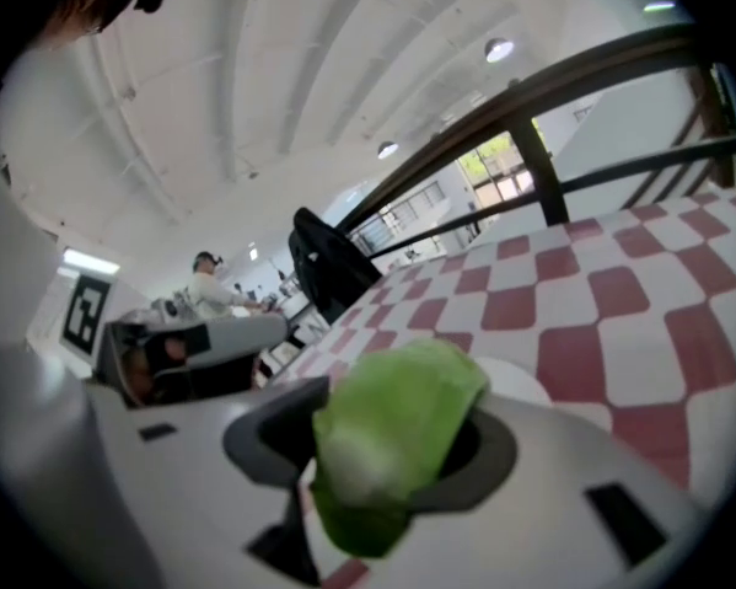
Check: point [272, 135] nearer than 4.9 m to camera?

Yep.

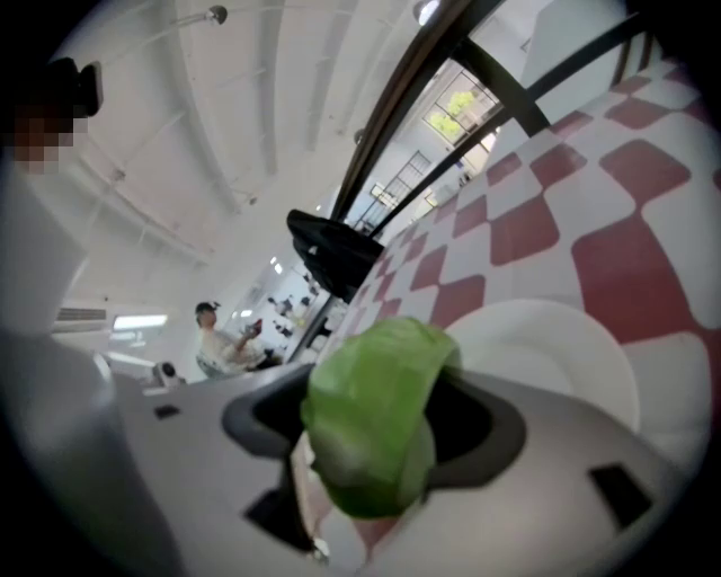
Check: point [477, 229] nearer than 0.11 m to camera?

Nope.

